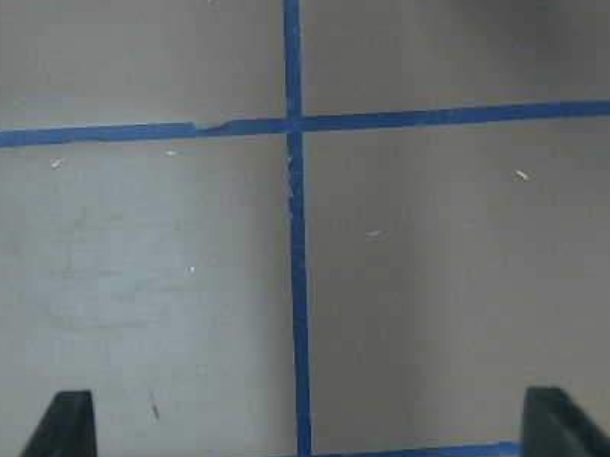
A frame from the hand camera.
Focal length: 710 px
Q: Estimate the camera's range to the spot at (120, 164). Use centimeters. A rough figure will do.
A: I'd estimate 45 centimeters.
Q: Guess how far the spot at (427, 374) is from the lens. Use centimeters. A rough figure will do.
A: Looks like 50 centimeters.
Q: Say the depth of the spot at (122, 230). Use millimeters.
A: Somewhere near 456 millimeters.
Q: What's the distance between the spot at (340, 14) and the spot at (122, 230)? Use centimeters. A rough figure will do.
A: They're about 19 centimeters apart.
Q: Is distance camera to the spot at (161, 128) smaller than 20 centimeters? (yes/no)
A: No.
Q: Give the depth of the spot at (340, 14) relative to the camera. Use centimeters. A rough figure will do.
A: The spot at (340, 14) sits about 44 centimeters away.
